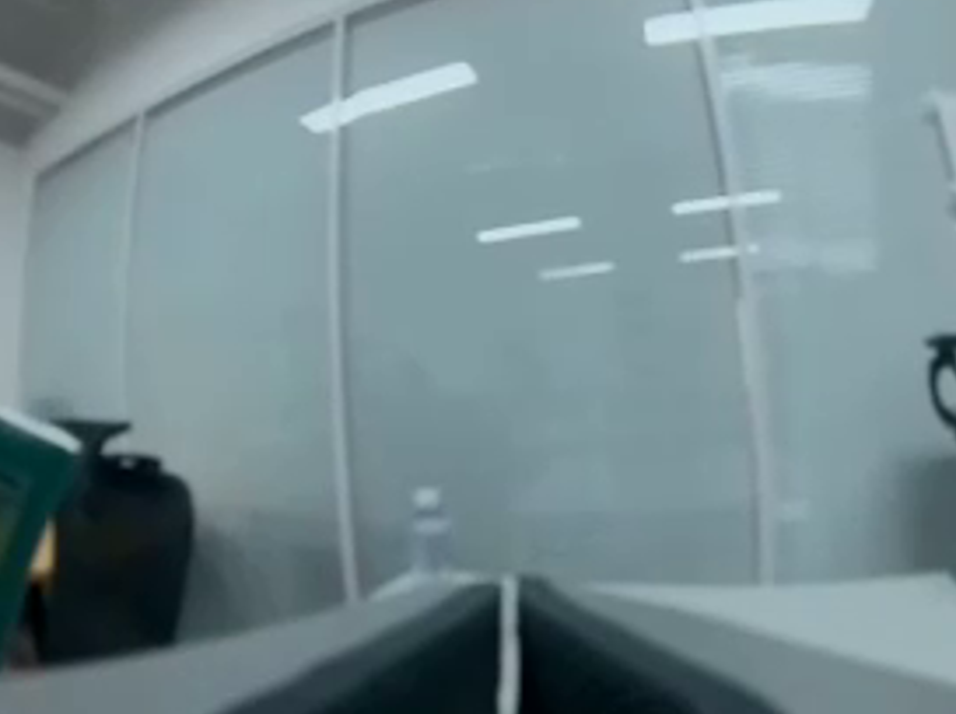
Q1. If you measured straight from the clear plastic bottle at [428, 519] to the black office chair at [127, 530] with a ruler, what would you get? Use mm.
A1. 517 mm.

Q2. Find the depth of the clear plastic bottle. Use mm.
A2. 726 mm.

